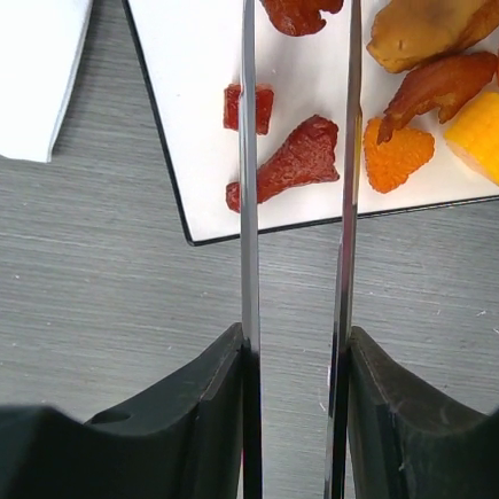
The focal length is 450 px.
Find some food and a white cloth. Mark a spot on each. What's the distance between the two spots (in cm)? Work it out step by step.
Food: at (445, 83), depth: about 18.9 cm
White cloth: at (13, 52), depth: about 20.8 cm
Offset across the image: about 19.7 cm
Depth offset = 20.8 - 18.9 = 1.9 cm
Total distance = sqrt(offset across the image^2 + depth offset^2) = sqrt(19.7^2 + 1.9^2) = 19.8 cm
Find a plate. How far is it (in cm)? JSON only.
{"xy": [188, 40], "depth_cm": 20.2}
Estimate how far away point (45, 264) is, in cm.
27.2
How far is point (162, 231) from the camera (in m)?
0.259
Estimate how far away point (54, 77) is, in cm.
21.2
